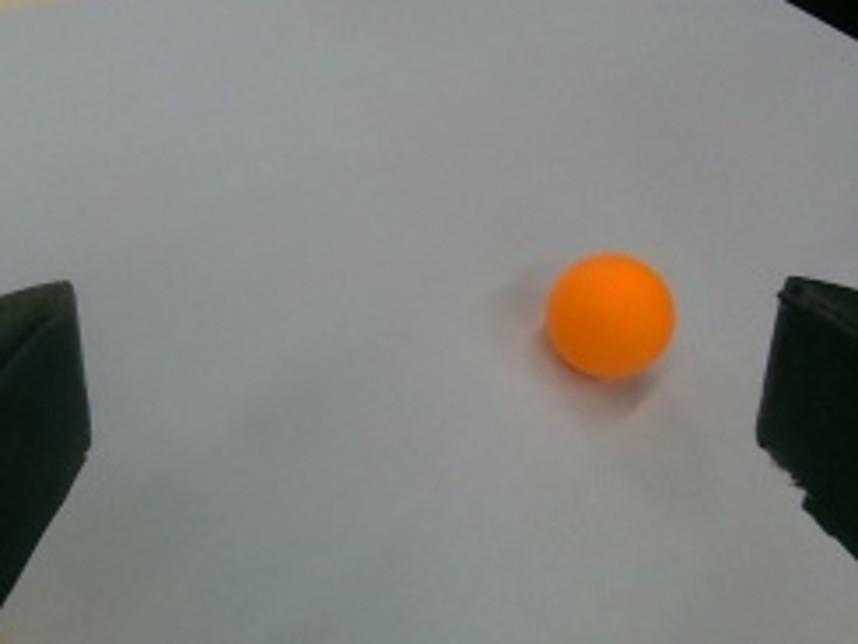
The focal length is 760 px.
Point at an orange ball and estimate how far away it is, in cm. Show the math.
Location: (611, 309)
Opposite edges: (565, 362), (654, 273)
Size in pixels = √((654 - 565)² + (362 - 273)²) = 126 px
Actual size ≈ 3.9 cm
Distance from the camera = focal length · actual size / size in pixels = 760 · 3.9 / 126 = 23.5 cm
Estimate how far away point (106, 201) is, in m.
0.269
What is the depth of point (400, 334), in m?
0.253
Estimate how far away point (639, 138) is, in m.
0.362
